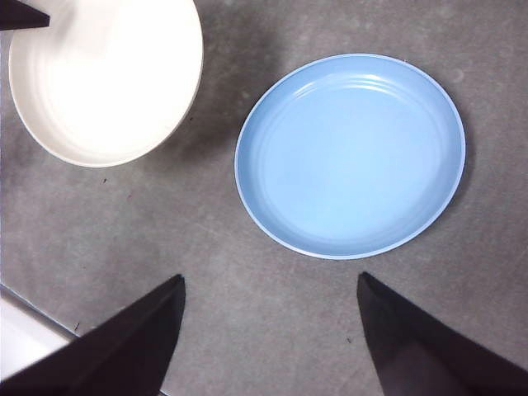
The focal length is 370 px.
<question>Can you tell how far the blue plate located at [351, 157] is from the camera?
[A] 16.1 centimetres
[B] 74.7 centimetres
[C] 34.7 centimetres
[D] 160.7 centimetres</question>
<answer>C</answer>
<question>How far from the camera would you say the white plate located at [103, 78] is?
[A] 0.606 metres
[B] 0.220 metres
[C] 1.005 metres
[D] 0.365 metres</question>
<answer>D</answer>
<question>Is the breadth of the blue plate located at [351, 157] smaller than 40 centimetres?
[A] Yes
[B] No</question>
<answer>A</answer>
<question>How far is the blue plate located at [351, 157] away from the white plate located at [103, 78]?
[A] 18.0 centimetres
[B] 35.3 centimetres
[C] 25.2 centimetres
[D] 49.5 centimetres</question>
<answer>C</answer>
